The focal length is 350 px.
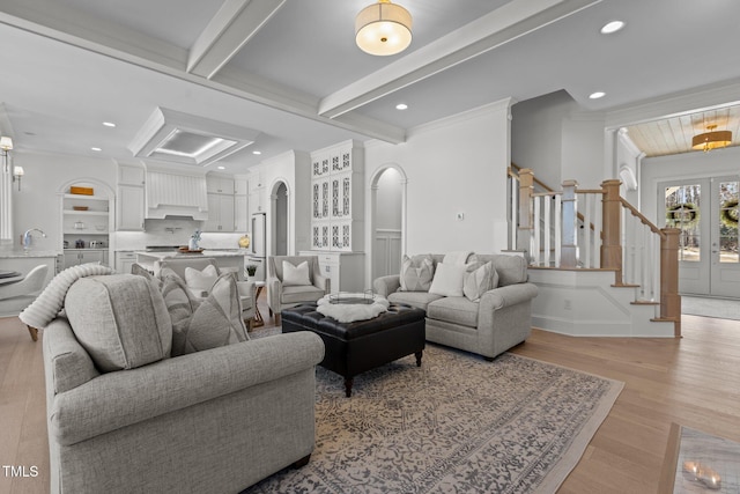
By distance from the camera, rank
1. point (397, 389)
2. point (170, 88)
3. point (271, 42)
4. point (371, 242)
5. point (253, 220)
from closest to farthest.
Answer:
point (397, 389), point (271, 42), point (170, 88), point (371, 242), point (253, 220)

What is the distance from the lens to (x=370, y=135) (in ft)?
17.9

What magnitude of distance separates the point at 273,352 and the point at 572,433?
179cm

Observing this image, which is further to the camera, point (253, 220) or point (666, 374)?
point (253, 220)

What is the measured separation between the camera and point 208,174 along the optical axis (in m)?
8.72

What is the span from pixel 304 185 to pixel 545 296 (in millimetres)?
4845

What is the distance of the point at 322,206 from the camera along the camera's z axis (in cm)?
702

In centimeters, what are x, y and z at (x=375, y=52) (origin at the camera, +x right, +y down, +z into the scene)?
(4, -152, 275)

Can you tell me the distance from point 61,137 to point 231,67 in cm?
426

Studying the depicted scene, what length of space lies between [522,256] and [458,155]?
1.84 meters

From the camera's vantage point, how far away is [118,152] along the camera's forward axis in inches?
270

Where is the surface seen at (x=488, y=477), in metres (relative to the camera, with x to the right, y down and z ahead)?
(0.56, 1.09, 1.67)

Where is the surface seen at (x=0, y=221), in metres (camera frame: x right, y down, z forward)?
(-6.06, -0.42, 5.78)

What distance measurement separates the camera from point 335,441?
1.95 metres

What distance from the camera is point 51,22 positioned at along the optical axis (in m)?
2.79

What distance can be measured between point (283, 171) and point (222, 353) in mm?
6378

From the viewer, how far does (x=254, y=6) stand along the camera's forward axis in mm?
2580

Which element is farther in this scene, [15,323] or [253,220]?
[253,220]

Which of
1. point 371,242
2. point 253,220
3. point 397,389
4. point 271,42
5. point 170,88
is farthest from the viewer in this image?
point 253,220

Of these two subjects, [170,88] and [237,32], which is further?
[170,88]

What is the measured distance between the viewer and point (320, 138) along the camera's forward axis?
20.0 ft

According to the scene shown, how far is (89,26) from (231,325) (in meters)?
3.08

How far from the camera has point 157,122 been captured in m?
4.91
